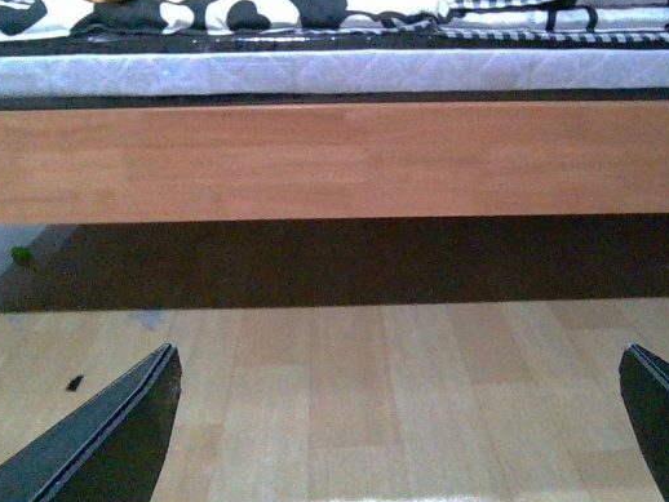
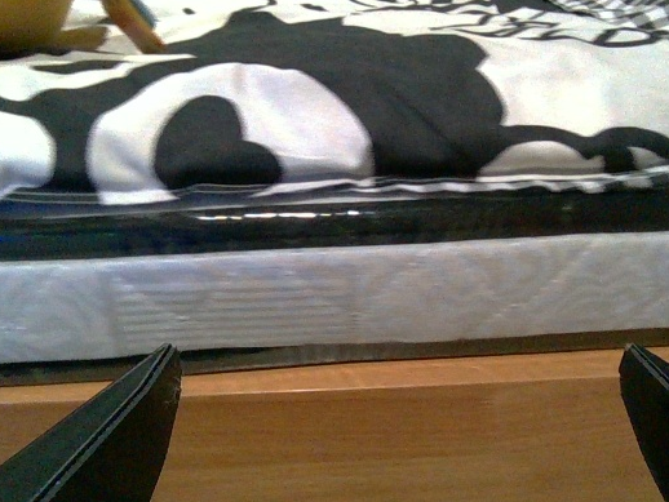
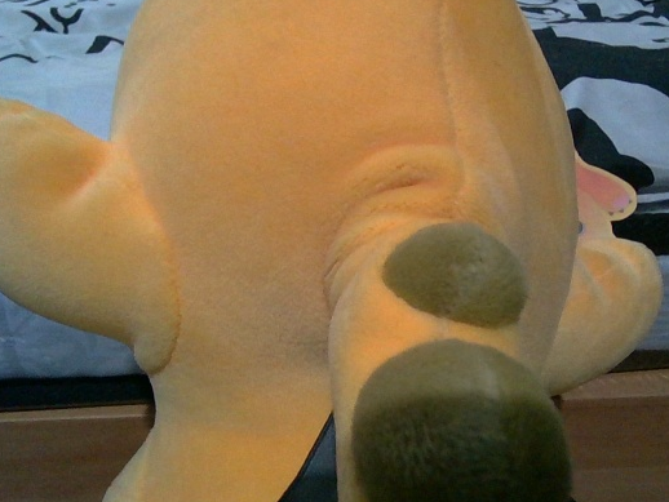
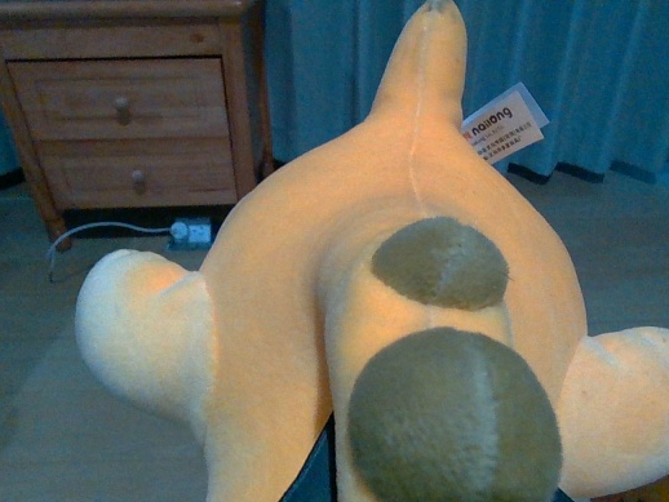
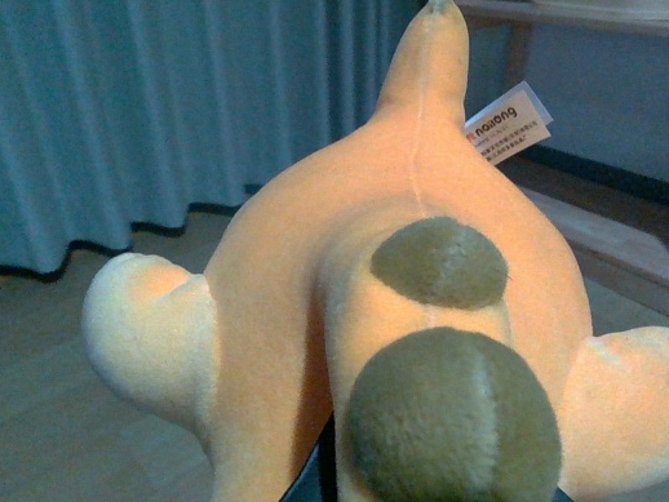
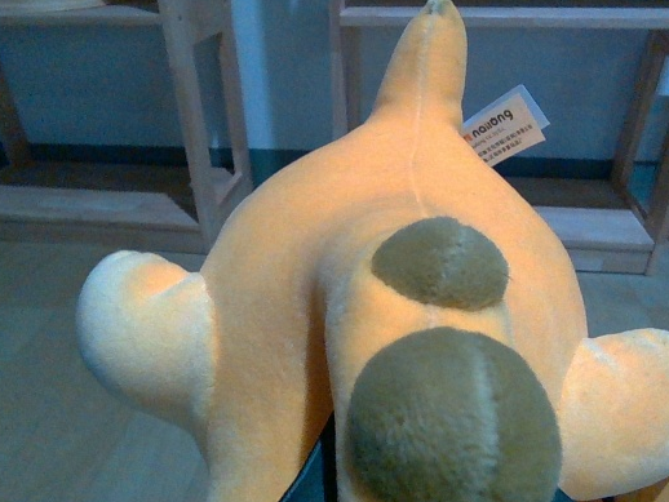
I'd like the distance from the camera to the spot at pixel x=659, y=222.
Roughly 1.08 metres from the viewpoint.
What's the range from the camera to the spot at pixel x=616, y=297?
The spot at pixel x=616, y=297 sits about 0.91 metres away.
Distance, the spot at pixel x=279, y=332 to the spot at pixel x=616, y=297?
~0.95 metres
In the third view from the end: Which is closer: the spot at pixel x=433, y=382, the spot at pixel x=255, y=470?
The spot at pixel x=433, y=382 is nearer the lens.
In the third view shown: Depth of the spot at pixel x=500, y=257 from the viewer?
It's roughly 0.06 metres from the lens.
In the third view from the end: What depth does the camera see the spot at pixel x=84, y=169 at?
Roughly 1.07 metres from the viewpoint.
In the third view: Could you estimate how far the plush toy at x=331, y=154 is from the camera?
It's 0.09 metres away.
